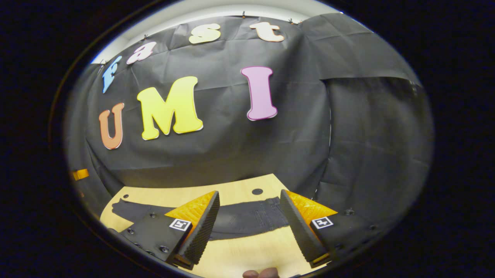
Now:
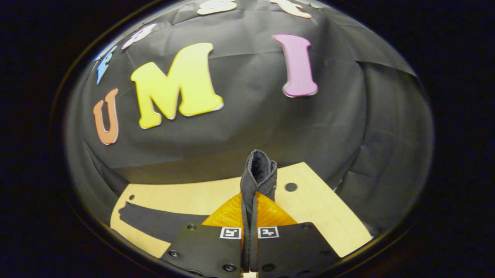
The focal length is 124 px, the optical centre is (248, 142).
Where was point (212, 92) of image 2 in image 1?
[196, 117]
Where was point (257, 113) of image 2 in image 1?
[227, 133]
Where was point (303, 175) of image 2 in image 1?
[270, 183]
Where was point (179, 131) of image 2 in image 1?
[171, 144]
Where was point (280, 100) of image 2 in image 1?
[244, 123]
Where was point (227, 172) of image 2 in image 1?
[207, 179]
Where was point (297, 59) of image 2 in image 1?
[261, 88]
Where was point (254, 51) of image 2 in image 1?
[227, 84]
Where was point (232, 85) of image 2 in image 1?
[209, 112]
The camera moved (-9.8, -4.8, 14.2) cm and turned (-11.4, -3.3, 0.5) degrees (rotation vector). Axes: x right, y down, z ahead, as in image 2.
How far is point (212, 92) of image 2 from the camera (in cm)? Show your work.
Same point in image 1: (196, 117)
Lens distortion: too large to triangulate
Depth by eye ≈ 37.6 cm
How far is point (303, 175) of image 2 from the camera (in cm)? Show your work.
Same point in image 1: (270, 183)
Lens distortion: too large to triangulate
Depth by eye ≈ 50.3 cm
